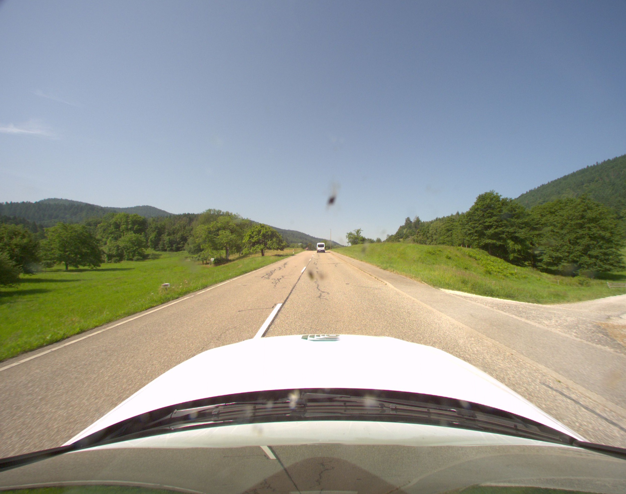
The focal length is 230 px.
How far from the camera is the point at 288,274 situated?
14023 mm

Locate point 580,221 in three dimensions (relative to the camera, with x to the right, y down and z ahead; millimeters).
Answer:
(54539, -5016, 48468)

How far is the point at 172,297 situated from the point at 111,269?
3793 inches

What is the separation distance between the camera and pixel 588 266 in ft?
157

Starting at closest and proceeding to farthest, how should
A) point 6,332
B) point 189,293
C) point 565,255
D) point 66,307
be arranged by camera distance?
point 189,293 → point 6,332 → point 66,307 → point 565,255

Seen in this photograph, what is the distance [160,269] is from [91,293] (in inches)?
2384

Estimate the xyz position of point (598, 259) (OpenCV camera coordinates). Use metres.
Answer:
(56.57, 2.84, 47.07)

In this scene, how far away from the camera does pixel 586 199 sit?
49.2 meters

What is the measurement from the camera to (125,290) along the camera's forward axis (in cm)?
2617

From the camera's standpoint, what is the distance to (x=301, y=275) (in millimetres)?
12964

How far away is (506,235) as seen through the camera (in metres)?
55.1

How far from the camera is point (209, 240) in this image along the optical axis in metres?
52.9

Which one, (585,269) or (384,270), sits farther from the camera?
(585,269)

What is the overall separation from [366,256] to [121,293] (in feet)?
85.0

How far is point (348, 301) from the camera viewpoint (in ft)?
21.8

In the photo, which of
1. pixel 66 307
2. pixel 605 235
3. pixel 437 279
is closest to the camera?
pixel 437 279

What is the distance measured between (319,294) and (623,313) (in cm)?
1351

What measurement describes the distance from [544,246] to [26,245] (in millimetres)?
106297

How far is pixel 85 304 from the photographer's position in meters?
19.6

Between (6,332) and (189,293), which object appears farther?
(6,332)

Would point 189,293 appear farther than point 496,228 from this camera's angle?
No

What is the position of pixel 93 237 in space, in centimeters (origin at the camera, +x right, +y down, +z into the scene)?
(-7227, -256, 7553)

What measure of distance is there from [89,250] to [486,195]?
11588 cm
